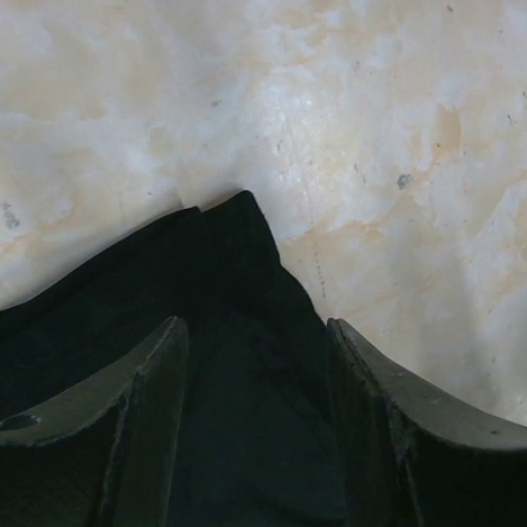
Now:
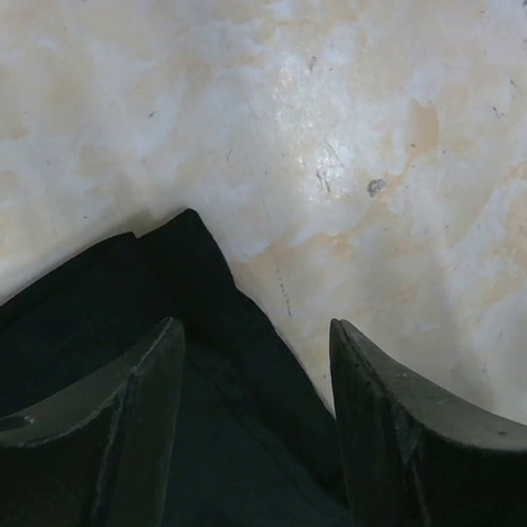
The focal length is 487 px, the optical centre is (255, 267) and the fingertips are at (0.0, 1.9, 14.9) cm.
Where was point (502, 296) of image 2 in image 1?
[512, 288]
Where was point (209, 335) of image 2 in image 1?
[257, 308]
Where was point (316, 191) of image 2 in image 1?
[353, 182]
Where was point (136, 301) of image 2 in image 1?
[192, 273]
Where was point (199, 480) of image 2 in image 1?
[236, 452]
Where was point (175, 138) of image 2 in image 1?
[234, 126]
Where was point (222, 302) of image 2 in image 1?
[269, 279]
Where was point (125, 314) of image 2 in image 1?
[181, 285]
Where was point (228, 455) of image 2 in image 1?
[264, 429]
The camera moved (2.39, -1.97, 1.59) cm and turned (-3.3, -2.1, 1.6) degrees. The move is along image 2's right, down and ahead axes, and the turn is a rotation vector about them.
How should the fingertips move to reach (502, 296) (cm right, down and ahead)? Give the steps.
Match in image 1: (512, 288)
Lens distortion: small
Without the rotation = (512, 288) rotated by (3.3, 2.1, -1.6) degrees = (535, 253)
Shift in y = 253 - 296 = -43 px
Pixels from centre = 253 - 267 = -14 px
Depth = (focal length × move down - pixels from centre × move ahead) / shift = (487 × (-1.97) - (-14) × 1.59) / (-43) = (-959.39 - (-22.26)) / (-43) = -937.13 / (-43) = 21.8 cm
Right of the camera = (x - centre x) × depth / focal length = (502 - 255) × 21.8 / 487 = 11.1 cm
Down from the camera = (y - centre y) × depth / focal length = (296 - 267) × 21.8 / 487 = 1.3 cm
Offset = (right, down, depth) - fingertips = (11.1, 1.3, 21.8) - (0.0, 1.9, 14.9) = (11.1, -0.6, 6.9) cm
Would the fingertips close on that exact spot? no
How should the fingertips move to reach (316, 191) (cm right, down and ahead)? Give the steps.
Match in image 1: (353, 182)
Lens distortion: small
Without the rotation = (353, 182) rotated by (3.3, 2.1, -1.6) degrees = (370, 149)
Shift in x = 370 - 316 = 54 px
Pixels from centre = 370 - 255 = 115 px
Depth = (focal length × move right - pixels from centre × move ahead) / shift = (487 × 2.39 - 115 × 1.59) / 54 = (1163.93 - 182.85) / 54 = 981.08 / 54 = 18.2 cm
Right of the camera = (x - centre x) × depth / focal length = (316 - 255) × 18.2 / 487 = 2.3 cm
Down from the camera = (y - centre y) × depth / focal length = (191 - 267) × 18.2 / 487 = -2.8 cm
Offset = (right, down, depth) - fingertips = (2.3, -2.8, 18.2) - (0.0, 1.9, 14.9) = (2.3, -4.7, 3.3) cm
Would the fingertips close on that exact spot? no
